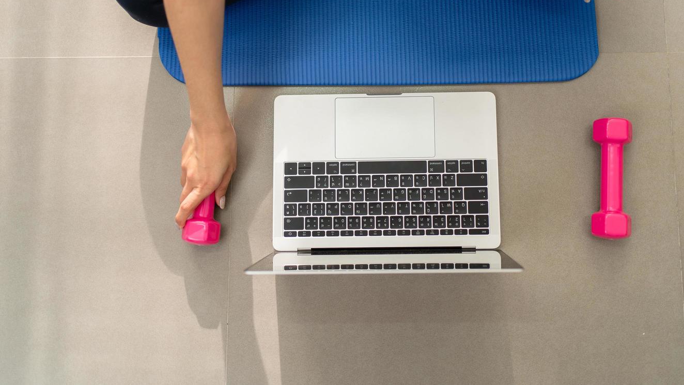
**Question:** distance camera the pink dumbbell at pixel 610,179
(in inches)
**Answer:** 33.1 in, roughly.

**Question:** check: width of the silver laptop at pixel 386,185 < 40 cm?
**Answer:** yes

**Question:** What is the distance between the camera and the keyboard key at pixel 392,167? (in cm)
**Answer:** About 84.8 cm from the camera.

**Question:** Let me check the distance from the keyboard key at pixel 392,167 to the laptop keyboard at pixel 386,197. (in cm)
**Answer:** It's about 4.2 cm.

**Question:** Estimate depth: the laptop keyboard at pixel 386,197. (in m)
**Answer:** I'd say 0.845 m.

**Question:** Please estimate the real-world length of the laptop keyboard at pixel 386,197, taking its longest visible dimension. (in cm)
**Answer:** Looks like 27.5 cm.

